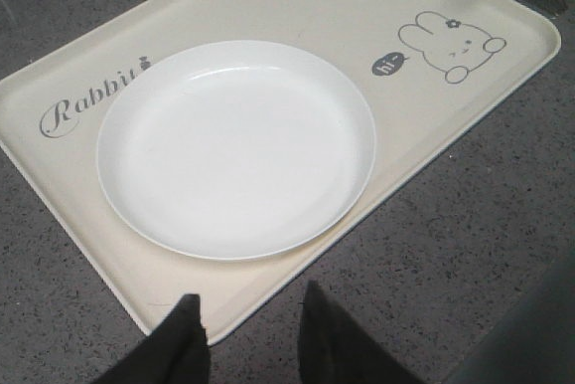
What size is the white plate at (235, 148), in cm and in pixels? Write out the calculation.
True size ~ 18.2 cm
Edges: (97, 150), (374, 150)
Size in pixels = 374 - 97 = 277 px
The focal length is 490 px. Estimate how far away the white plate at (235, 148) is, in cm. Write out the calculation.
Distance from the camera = focal length * true size / size in pixels = 490 * 18.2 / 277 = 32.2 cm
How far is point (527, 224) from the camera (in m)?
0.303
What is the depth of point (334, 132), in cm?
34.1
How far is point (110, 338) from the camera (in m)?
0.278
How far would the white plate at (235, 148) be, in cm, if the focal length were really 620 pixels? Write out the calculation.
Distance from the camera = focal length * true size / size in pixels = 620 * 18.2 / 277 = 40.7 cm
